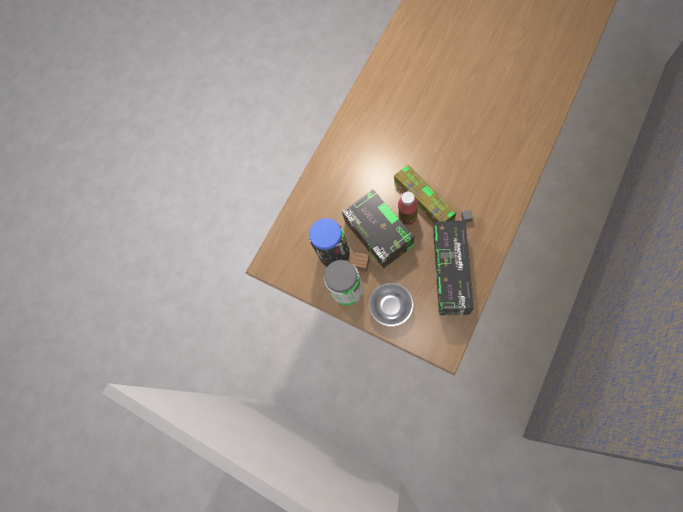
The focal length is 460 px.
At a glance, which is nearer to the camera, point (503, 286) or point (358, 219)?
point (358, 219)

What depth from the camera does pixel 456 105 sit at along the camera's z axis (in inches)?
50.91

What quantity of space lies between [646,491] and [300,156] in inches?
72.27

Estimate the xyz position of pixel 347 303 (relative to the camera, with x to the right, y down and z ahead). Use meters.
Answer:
(0.016, 0.117, 1.129)

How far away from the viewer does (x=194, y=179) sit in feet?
7.192

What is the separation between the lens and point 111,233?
2.159 m

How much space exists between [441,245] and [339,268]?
251 millimetres

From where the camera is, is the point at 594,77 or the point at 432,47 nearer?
the point at 432,47

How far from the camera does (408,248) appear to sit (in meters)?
1.165

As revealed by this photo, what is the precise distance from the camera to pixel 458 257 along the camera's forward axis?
3.542 feet

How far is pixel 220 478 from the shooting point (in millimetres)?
1745

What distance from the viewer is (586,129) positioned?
200.3 centimetres

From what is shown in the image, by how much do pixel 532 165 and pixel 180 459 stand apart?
1.622 meters

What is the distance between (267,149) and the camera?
7.190 ft

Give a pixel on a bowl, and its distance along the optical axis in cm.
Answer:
(391, 304), 113.3 cm

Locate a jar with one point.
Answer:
(328, 241)

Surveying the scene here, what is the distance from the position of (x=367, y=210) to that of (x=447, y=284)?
26.8 cm

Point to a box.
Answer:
[378,228]

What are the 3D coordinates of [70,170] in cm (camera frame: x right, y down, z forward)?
(-136.2, -42.9, 231.1)
